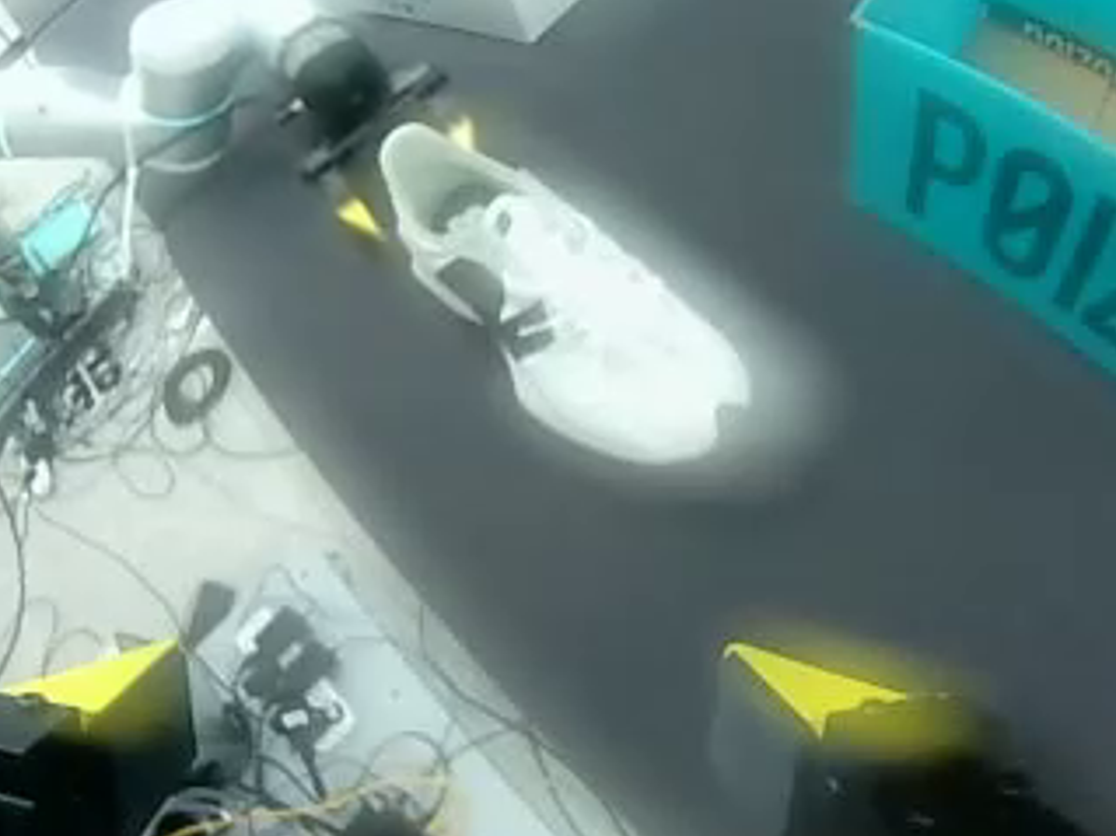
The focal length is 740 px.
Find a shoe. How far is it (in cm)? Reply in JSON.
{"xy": [613, 365], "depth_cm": 40.6}
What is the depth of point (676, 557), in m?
0.402
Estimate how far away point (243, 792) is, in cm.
103.4
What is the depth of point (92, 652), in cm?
146.7
